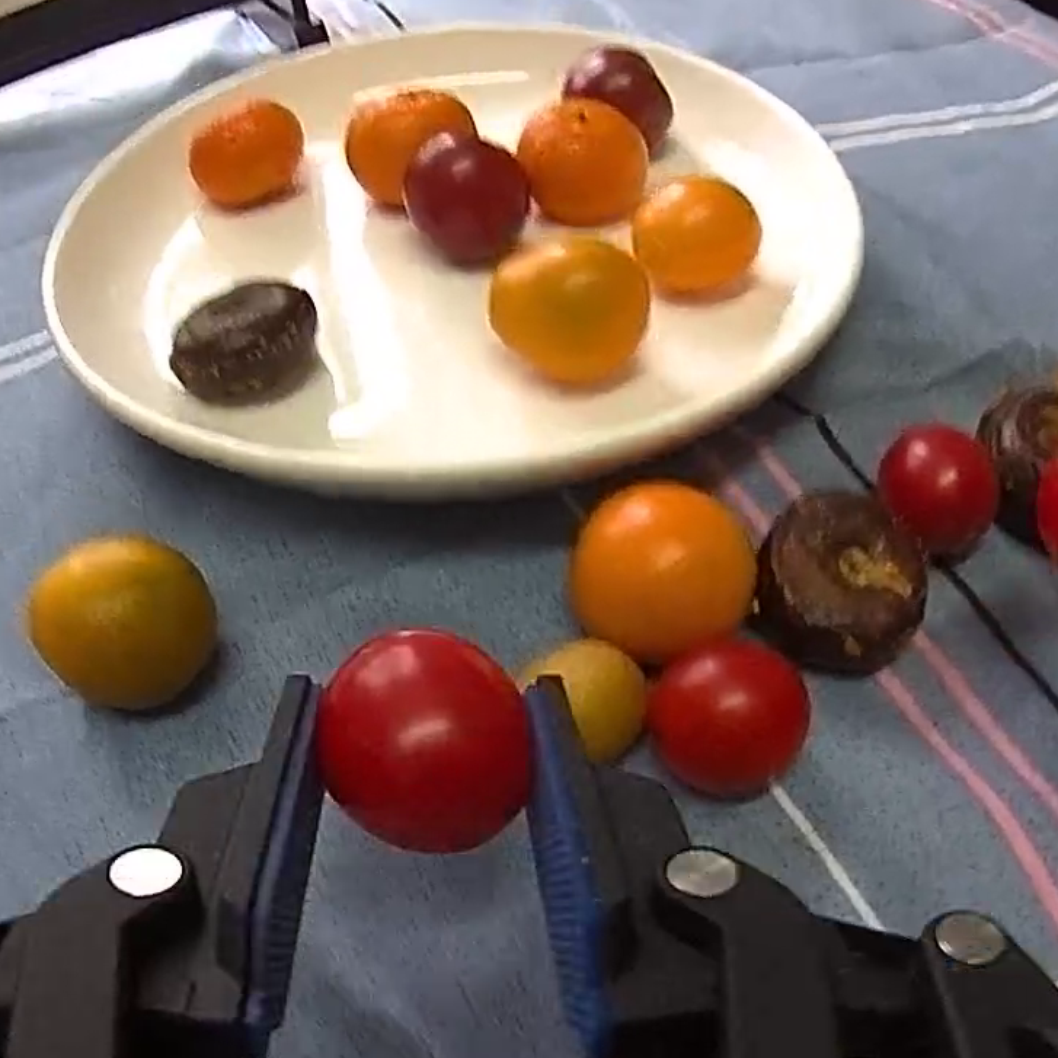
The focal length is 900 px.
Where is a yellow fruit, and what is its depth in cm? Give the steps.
Pixel: (121, 614)
Edge pixels: (61, 556), (190, 685)
Size in the image = √((190 − 61)² + (685 − 556)²) = 182 px
True size ≈ 3.9 cm
Depth = focal length × true size / size in the image = 900 × 3.9 / 182 = 19.3 cm
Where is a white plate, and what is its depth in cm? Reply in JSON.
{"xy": [419, 403], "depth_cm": 23.9}
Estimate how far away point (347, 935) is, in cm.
15.4
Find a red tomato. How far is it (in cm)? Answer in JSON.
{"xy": [419, 719], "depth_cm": 10.6}
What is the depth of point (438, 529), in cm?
21.8
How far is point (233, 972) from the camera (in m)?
0.069
